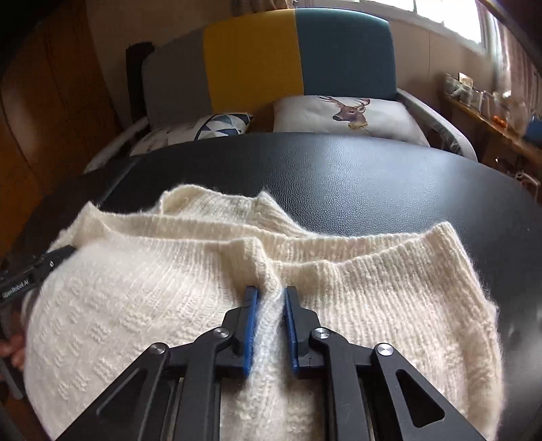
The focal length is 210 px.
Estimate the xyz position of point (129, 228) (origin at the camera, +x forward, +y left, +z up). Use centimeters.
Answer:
(18.2, 14.6, 1.0)

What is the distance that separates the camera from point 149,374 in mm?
53

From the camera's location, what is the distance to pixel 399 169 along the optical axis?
0.214 meters

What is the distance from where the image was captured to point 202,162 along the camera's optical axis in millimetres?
277

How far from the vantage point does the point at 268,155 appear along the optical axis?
261 millimetres

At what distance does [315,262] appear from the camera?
0.136 m

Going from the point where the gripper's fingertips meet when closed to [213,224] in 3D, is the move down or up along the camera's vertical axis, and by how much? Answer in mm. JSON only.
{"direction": "up", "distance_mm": 47}

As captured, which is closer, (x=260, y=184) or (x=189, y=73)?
(x=260, y=184)

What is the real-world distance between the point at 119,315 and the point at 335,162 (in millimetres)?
266

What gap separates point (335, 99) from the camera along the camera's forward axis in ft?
1.776

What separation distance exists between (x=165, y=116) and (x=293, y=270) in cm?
101.0

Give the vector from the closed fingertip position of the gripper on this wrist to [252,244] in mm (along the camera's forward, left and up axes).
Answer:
(10, 13, 32)

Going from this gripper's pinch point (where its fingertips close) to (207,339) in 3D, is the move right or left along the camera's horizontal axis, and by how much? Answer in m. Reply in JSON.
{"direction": "left", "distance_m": 0.026}

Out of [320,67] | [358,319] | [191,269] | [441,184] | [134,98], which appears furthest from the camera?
[134,98]

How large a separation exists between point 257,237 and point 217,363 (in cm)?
10.3

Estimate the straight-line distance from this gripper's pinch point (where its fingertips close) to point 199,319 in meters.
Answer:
0.048

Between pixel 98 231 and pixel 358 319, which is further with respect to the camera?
pixel 98 231

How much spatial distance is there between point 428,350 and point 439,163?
0.274m

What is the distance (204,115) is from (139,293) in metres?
0.862

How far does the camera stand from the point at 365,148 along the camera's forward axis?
251 mm

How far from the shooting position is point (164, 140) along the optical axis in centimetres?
61.0

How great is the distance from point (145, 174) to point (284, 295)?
0.312 metres

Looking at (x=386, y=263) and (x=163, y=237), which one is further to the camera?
(x=163, y=237)

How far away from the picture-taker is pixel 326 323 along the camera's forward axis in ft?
0.357

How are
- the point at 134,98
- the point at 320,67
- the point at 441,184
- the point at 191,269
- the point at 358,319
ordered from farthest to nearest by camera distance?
the point at 134,98 → the point at 320,67 → the point at 441,184 → the point at 191,269 → the point at 358,319

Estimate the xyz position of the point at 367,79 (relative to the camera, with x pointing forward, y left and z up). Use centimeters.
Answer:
(55.0, -36.3, 58.5)

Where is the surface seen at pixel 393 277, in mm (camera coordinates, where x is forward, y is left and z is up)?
(123, -84, -27)
